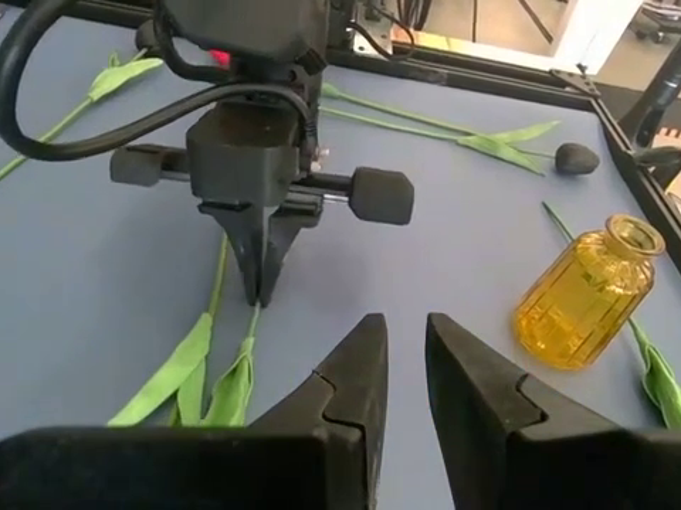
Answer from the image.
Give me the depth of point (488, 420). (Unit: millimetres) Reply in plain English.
I'd estimate 64 mm.
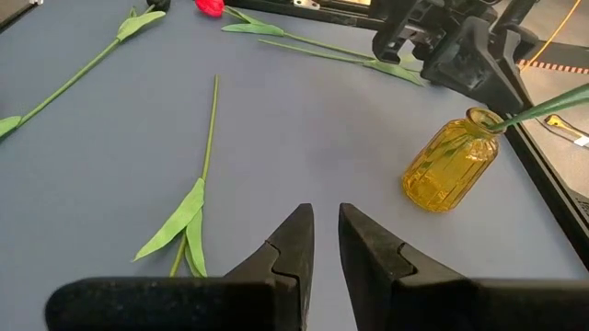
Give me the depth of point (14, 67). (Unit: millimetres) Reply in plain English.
I'd estimate 369 mm.
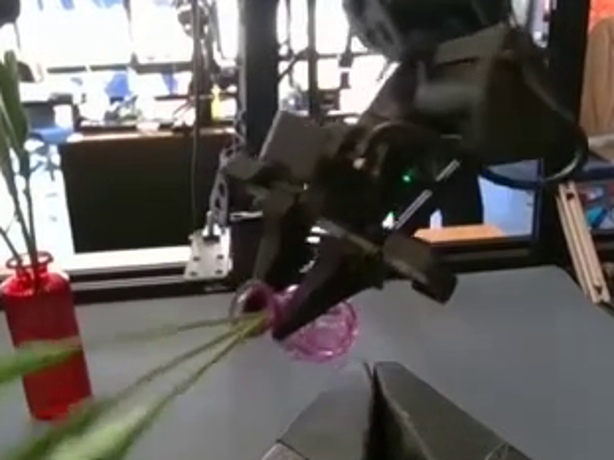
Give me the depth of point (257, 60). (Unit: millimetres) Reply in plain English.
I'd estimate 660 mm.
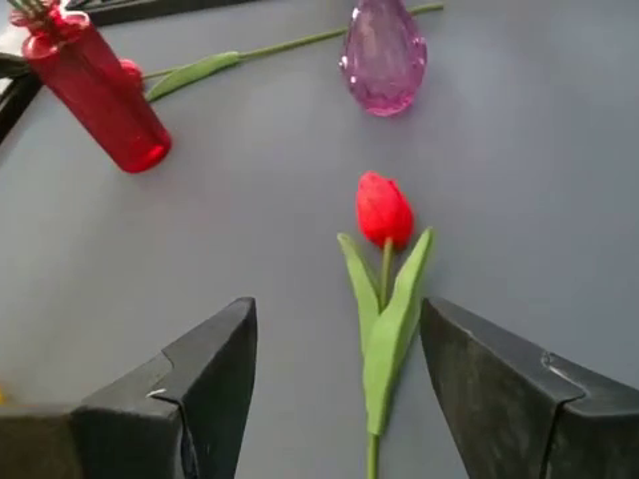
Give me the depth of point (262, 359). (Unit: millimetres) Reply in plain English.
I'd estimate 241 mm.
